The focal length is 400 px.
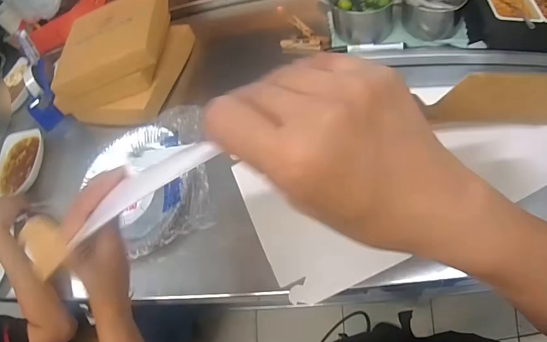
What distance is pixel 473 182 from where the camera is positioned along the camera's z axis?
16.6cm

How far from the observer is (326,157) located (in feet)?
0.476

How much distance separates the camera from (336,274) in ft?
1.632

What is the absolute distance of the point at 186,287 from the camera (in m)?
0.541

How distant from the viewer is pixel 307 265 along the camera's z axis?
1.682ft

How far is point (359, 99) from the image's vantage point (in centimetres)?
15.0

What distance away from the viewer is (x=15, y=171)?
29.27 inches

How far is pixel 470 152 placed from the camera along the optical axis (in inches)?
20.44
